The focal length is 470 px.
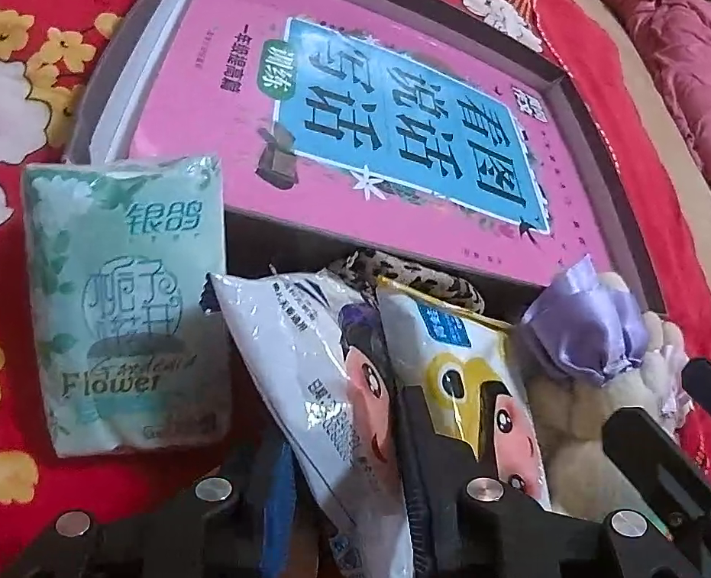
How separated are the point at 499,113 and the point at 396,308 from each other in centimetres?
23.1

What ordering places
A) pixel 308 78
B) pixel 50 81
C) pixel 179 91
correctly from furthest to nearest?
pixel 308 78, pixel 179 91, pixel 50 81

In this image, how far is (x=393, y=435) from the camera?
0.337 ft

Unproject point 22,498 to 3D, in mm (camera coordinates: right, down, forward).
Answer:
(-93, 59, 98)

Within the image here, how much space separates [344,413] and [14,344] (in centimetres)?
9.9

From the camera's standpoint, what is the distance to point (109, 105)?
0.148 m

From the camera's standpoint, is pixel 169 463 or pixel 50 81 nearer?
pixel 169 463

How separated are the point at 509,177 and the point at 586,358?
0.145m

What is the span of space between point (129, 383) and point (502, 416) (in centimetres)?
10.8

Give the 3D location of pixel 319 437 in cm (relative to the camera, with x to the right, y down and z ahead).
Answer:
(-0.7, 3.1, 9.4)

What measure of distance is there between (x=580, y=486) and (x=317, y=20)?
0.911 ft

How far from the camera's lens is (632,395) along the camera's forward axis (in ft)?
0.492

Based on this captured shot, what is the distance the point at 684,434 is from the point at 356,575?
257 millimetres

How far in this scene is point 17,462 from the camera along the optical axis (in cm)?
10.2

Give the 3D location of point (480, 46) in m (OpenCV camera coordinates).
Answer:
(0.096, -0.184, 0.317)

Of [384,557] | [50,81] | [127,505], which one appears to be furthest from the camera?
[50,81]

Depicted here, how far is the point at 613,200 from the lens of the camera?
0.938 feet

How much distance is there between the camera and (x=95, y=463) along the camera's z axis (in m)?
0.114

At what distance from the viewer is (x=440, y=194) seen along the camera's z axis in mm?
227

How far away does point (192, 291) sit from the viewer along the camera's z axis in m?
0.108

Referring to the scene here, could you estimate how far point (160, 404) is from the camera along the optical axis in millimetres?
111

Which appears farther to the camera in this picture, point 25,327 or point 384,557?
point 25,327

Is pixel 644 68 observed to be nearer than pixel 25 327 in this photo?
No
